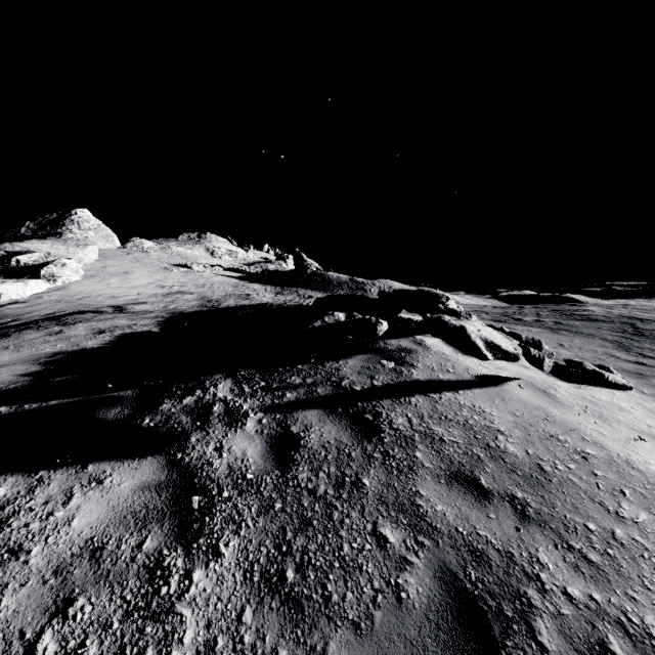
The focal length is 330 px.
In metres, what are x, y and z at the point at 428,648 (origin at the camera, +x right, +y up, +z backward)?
(0.64, -2.02, -2.07)

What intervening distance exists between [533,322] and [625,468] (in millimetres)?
13012

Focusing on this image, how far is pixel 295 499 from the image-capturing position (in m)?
3.12

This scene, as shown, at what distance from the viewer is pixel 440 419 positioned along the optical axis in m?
4.29

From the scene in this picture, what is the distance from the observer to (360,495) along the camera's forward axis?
10.4 feet

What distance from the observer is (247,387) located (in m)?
4.99

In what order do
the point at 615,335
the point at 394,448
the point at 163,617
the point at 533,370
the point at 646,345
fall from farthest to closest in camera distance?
the point at 615,335 → the point at 646,345 → the point at 533,370 → the point at 394,448 → the point at 163,617

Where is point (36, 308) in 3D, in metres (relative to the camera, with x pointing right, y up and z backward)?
(-15.59, 1.01, -17.53)

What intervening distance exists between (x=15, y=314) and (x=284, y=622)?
20.7 m

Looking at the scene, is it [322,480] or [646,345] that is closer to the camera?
[322,480]

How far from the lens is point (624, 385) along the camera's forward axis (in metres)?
6.09

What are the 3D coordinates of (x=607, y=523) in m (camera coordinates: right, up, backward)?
(2.45, -1.72, -2.87)

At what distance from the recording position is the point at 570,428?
414 centimetres

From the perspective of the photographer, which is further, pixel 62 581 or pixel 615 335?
pixel 615 335

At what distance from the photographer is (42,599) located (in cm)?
213

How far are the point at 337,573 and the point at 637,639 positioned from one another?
196 centimetres

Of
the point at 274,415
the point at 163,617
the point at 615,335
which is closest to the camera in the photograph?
the point at 163,617

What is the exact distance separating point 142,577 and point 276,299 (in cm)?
2763

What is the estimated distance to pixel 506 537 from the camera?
9.03 ft

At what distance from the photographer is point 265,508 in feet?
9.98

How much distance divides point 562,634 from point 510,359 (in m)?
2.78

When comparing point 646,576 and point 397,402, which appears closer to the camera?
point 646,576

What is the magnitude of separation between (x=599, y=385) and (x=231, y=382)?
6.67 meters
